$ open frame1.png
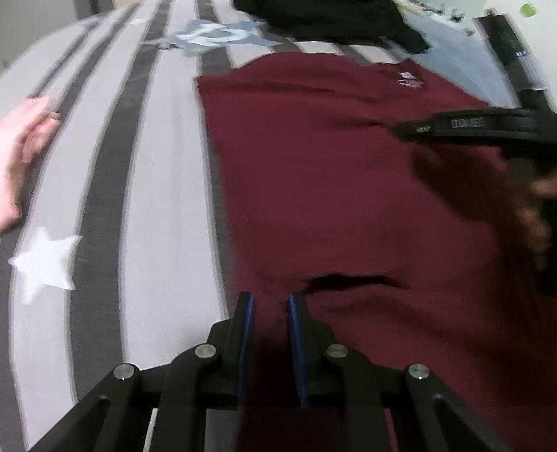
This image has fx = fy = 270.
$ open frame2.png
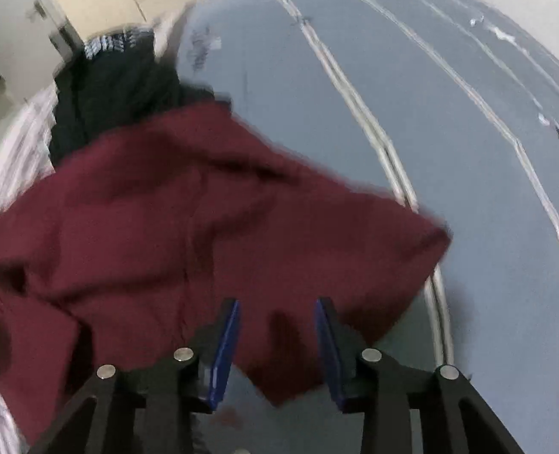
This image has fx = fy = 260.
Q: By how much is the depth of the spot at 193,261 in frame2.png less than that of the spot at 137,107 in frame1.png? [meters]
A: 0.038 meters
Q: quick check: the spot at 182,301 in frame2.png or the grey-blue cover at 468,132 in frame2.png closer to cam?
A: the spot at 182,301 in frame2.png
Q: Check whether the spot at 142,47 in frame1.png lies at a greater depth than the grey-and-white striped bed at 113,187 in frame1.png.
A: yep
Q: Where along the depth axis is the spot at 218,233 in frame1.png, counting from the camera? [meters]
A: 0.155 meters
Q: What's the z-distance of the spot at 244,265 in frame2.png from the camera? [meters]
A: 0.175 meters
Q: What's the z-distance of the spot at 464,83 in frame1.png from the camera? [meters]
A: 0.369 meters
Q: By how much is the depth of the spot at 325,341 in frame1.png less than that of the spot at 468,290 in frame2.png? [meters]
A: 0.077 meters
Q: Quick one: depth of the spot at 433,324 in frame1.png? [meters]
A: 0.123 meters
